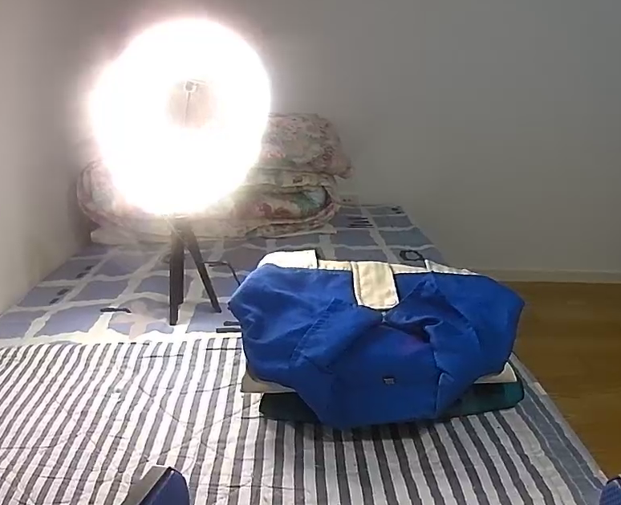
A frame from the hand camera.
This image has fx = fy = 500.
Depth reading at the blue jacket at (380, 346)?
50.7 centimetres
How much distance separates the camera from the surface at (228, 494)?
42.8 centimetres
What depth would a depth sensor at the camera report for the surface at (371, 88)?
163.6 centimetres
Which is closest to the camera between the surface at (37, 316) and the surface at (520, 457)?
The surface at (520, 457)
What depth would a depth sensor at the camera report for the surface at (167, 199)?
84.1 centimetres
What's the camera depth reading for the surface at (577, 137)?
169.0 centimetres
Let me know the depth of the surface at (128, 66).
82.3 centimetres
